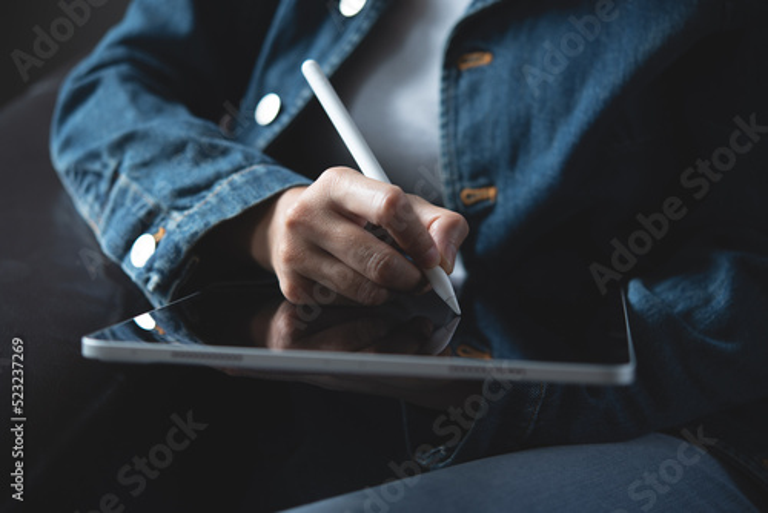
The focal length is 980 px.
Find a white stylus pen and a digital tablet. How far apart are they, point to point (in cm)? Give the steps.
White stylus pen: at (366, 158), depth ≈ 48.2 cm
Digital tablet: at (377, 337), depth ≈ 41.0 cm
Difference across the image ≈ 8.2 cm
Depth difference = 48.2 − 41.0 = 7.2 cm
Total distance = √(difference across the image² + depth difference²) = √(8.2² + 7.2²) = 10.9 cm
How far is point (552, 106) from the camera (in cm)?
53.3
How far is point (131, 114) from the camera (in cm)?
60.5
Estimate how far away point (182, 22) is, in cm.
65.0
